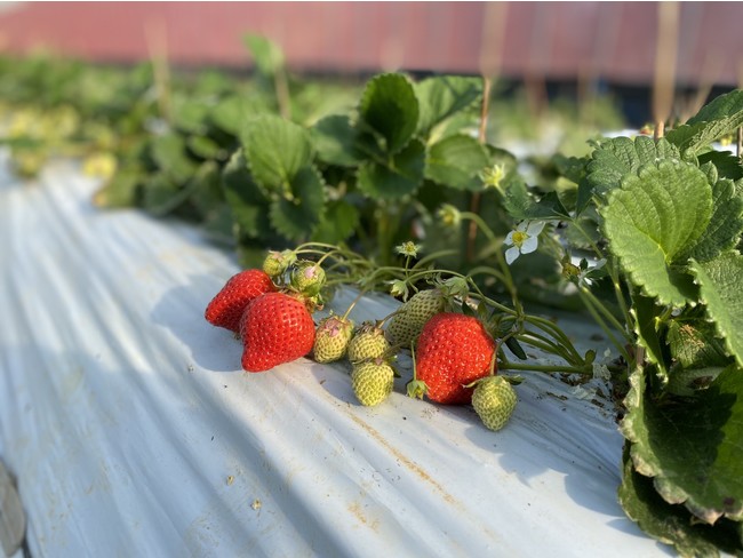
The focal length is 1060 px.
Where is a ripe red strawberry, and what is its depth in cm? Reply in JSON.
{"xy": [453, 357], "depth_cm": 43.7}
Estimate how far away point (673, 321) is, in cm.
42.7
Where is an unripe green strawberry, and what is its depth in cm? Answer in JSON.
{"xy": [414, 317], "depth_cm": 46.8}
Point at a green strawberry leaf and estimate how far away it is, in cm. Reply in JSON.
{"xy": [658, 226], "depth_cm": 41.3}
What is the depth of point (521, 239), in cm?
46.9
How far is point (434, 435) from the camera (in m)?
0.43
